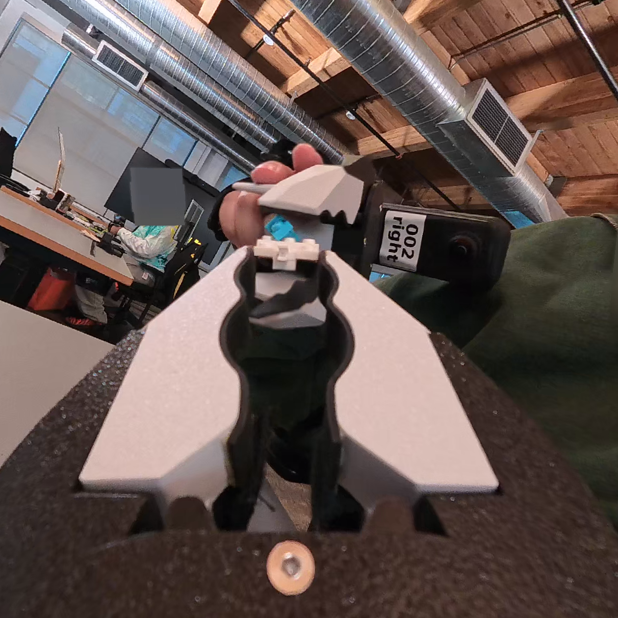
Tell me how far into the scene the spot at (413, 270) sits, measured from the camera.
Approx. 27.6 centimetres.
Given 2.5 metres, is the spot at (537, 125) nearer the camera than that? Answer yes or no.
No.
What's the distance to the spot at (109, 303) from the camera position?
Approx. 321.5 centimetres.
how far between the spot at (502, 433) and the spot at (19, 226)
Approx. 164.5 centimetres.
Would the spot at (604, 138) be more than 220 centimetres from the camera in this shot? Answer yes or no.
Yes.
